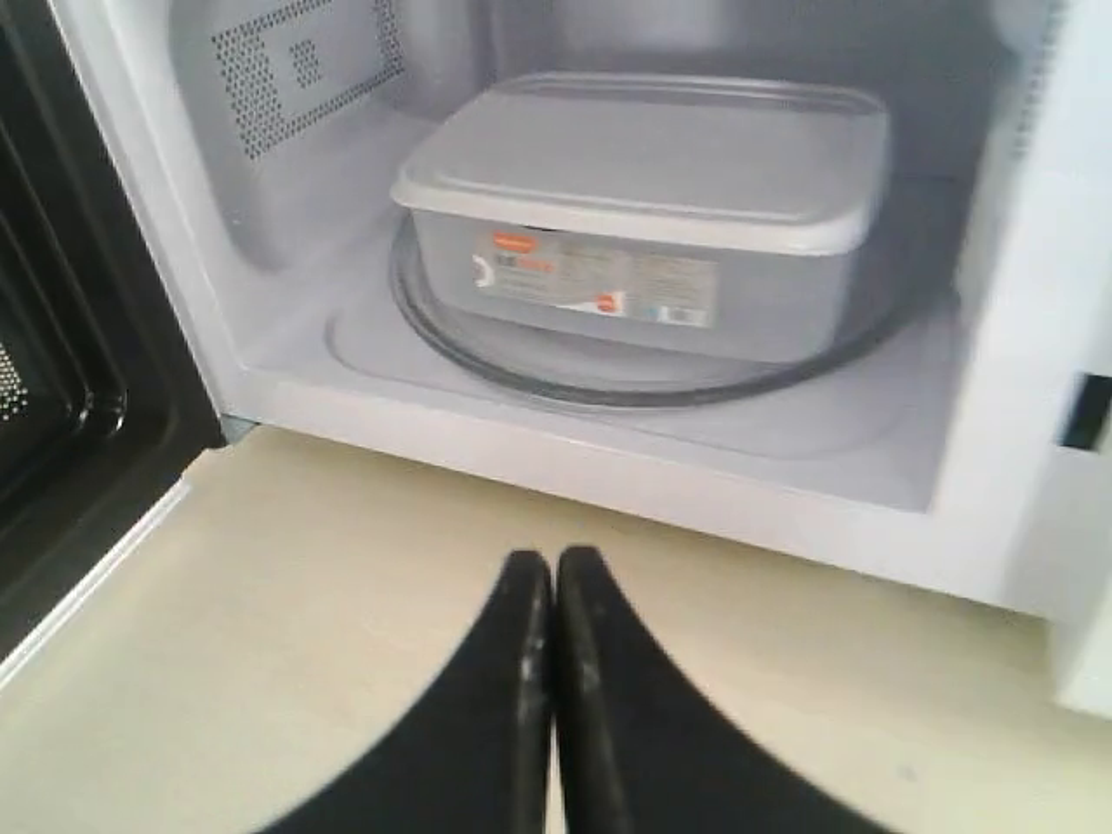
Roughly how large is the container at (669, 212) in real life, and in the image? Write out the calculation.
True size ≈ 17.7 cm
Edges: (397, 183), (867, 232)
Size in the image = √((867 − 397)² + (232 − 183)²) = 473 px
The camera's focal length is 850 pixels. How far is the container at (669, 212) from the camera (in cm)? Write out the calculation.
Depth = focal length × true size / size in the image = 850 × 17.7 / 473 = 31.8 cm
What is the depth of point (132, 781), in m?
0.284
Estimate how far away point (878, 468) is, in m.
0.293
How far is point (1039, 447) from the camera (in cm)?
23.4
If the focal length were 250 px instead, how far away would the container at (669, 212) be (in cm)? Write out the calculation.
Depth = focal length × true size / size in the image = 250 × 17.7 / 473 = 9.4 cm
